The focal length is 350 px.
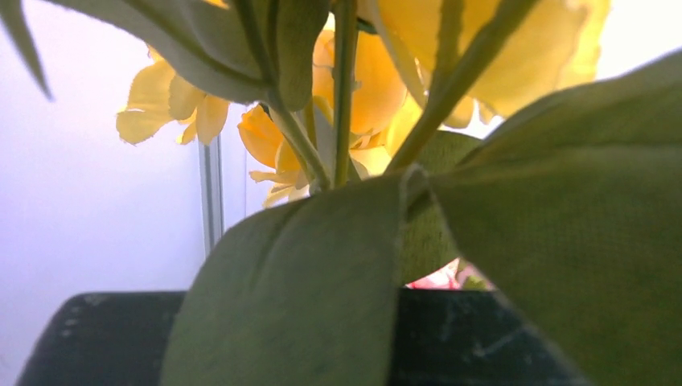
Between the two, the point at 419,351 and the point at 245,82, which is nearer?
the point at 419,351

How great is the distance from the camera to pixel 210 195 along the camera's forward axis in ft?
2.08

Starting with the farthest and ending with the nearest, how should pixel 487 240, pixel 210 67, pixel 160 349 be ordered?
pixel 210 67, pixel 487 240, pixel 160 349

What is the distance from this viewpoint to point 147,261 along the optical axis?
1.599ft

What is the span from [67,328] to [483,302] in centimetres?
3.9

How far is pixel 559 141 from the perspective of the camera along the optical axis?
62 mm

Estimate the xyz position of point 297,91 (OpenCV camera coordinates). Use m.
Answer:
(-0.011, -0.027, 0.090)

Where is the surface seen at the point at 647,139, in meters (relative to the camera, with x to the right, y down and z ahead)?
(0.051, -0.009, 0.057)

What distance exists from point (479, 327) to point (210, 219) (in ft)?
2.20

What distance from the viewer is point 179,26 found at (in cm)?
7.2

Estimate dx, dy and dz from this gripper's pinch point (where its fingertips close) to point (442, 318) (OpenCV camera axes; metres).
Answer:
(0.013, -0.007, -0.116)

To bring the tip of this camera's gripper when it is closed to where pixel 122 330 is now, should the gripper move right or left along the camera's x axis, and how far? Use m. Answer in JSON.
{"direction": "left", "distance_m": 0.017}

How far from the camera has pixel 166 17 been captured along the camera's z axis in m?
0.07

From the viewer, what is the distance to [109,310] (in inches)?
1.30

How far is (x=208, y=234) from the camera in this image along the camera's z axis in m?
0.66

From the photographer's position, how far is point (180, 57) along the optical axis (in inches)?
3.00

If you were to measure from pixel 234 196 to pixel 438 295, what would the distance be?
2.161 ft

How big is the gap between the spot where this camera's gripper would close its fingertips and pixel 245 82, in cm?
8.2

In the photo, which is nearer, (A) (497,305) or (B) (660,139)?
(A) (497,305)

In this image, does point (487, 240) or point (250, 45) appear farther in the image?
point (250, 45)

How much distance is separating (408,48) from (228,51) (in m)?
0.04

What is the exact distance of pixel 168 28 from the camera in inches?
2.81

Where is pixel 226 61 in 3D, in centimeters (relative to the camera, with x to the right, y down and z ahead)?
(-2.6, -3.0, 7.9)

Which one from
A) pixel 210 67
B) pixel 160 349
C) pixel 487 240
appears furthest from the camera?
pixel 210 67

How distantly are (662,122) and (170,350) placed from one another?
7.7 centimetres
